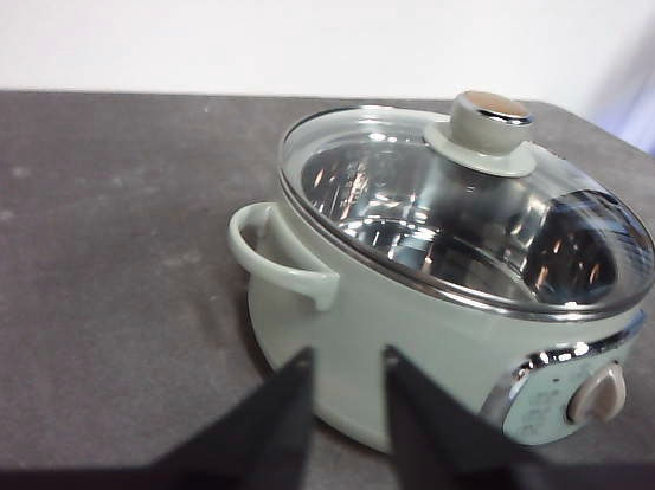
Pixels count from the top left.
closest to lens, pixel column 141, row 443 or pixel column 216, row 158:
pixel column 141, row 443
estimated depth of pixel column 70, row 439 (cm):
29.9
pixel column 110, row 208 depth from viewpoint (cm):
48.7
pixel column 461, row 33 camera range (cm):
90.1
viewer distance to pixel column 430, row 28 (cm):
86.7
